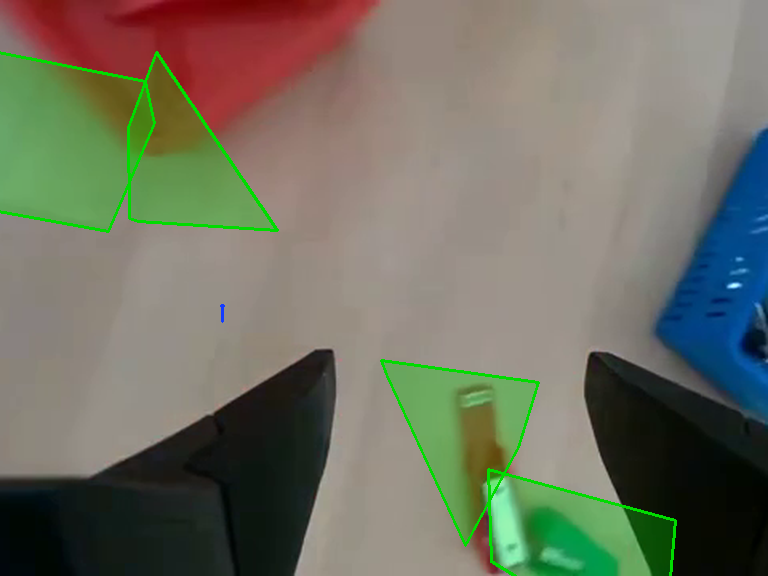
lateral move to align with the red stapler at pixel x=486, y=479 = Right by 2 cm
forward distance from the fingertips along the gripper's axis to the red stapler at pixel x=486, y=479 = 8 cm
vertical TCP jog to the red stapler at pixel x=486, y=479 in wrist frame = Down by 10 cm
